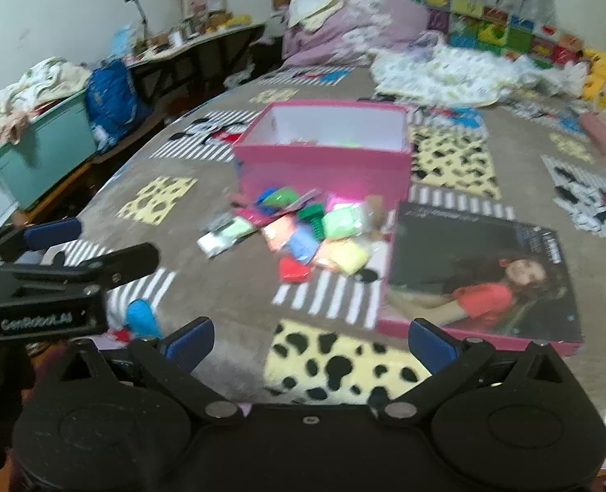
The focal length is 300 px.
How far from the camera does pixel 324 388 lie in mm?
301

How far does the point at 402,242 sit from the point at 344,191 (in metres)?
0.132

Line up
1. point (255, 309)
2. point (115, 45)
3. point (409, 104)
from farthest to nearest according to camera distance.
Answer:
point (115, 45), point (409, 104), point (255, 309)

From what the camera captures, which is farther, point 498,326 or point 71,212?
point 71,212

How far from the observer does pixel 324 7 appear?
1.078 meters

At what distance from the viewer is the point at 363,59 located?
45.14 inches

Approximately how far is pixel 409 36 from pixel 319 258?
52.29 inches

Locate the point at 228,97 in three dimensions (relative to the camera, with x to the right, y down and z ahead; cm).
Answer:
(-28.0, -55.3, 100.5)

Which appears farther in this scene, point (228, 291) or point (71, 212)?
point (71, 212)

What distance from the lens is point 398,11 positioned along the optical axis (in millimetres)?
1099

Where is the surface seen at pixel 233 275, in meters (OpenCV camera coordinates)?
(-0.095, 0.041, 0.409)

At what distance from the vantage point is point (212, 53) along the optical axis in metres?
1.897

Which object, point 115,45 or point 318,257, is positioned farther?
point 115,45

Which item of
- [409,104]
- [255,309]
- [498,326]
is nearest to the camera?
[498,326]

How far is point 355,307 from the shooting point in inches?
14.16

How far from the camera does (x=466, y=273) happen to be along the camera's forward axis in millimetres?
338

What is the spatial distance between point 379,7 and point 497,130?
0.936 metres

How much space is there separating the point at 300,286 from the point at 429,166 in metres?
0.372

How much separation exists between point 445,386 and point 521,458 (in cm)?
3.1

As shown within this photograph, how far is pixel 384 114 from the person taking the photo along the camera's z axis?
0.546m

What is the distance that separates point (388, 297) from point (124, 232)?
47.2 centimetres

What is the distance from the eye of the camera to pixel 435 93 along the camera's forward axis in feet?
2.697

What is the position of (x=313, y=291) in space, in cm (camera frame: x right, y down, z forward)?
(1.3, 5.7, 38.1)
